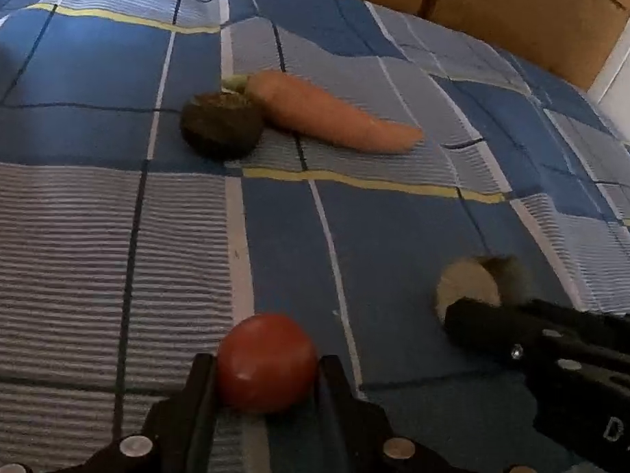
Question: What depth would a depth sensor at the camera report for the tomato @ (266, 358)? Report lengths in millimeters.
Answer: 111 mm.

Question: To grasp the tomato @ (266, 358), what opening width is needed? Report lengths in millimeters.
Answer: 28 mm.

